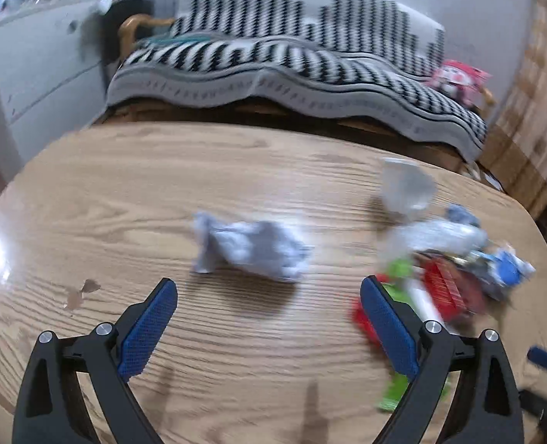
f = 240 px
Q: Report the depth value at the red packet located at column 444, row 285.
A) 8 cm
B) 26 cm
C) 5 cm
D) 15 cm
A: D
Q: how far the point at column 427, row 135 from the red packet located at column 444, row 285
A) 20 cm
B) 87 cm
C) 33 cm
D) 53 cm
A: B
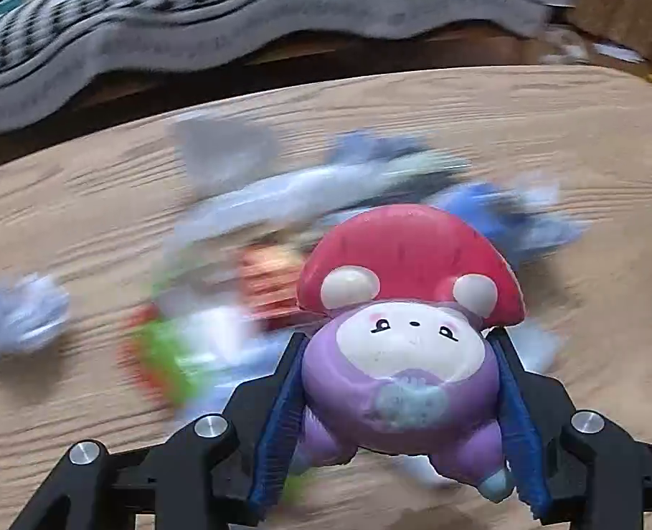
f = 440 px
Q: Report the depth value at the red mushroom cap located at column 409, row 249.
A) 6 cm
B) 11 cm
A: B
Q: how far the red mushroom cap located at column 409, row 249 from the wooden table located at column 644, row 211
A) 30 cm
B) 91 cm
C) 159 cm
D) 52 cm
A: A
